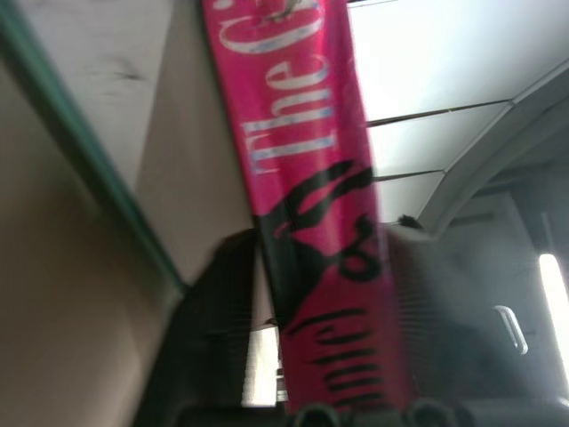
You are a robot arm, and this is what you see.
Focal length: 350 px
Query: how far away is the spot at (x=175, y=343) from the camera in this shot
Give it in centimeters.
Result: The camera is 6.8 cm from the spot at (x=175, y=343).
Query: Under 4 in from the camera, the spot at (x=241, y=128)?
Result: yes
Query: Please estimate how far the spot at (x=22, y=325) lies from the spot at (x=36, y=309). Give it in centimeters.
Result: I'd say 0.5 cm.
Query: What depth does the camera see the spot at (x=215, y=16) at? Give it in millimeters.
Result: 79 mm.
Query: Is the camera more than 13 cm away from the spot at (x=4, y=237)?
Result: no
